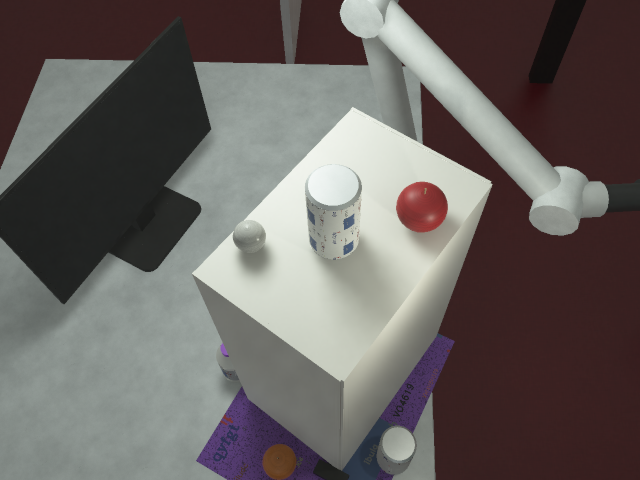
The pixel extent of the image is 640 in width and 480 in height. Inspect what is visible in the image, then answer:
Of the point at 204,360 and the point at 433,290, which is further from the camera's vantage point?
the point at 204,360

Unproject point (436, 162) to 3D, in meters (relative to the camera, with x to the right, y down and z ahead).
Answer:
(0.166, -0.110, 0.858)

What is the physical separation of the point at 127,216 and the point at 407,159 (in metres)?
0.76

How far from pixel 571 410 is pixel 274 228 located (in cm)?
173.2

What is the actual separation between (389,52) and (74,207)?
2.218 feet

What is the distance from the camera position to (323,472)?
1.16 meters

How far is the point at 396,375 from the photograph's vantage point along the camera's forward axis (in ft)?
3.58

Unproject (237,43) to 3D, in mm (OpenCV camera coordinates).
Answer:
(-428, -1020, 3132)

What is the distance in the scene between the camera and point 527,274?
240.0 cm

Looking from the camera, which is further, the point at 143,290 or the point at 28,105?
the point at 28,105

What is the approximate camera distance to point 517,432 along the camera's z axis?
6.851ft

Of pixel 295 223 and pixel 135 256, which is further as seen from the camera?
pixel 135 256

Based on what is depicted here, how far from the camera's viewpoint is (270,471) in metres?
1.14

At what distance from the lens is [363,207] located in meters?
0.82

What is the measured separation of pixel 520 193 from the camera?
102.41 inches

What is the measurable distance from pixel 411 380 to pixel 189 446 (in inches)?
18.62

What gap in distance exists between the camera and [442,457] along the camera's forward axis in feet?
6.73
